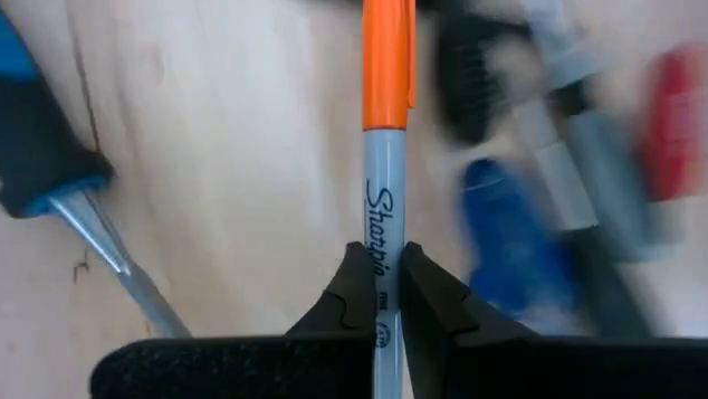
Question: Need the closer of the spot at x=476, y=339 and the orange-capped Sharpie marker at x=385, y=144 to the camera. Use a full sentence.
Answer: Of the spot at x=476, y=339 and the orange-capped Sharpie marker at x=385, y=144, the camera is closer to the spot at x=476, y=339.

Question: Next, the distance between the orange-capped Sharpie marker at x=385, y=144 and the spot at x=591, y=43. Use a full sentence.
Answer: Between the orange-capped Sharpie marker at x=385, y=144 and the spot at x=591, y=43, the distance is 156 millimeters.

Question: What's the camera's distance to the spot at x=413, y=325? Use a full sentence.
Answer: The z-distance from the camera to the spot at x=413, y=325 is 83 millimeters.

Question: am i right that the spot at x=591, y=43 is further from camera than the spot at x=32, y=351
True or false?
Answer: True.

